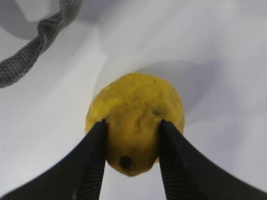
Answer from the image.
(1) Operator here: in the gripper camera, should I jog up or down to aim at the pear at [135, 118]?
A) up B) down
Solution: A) up
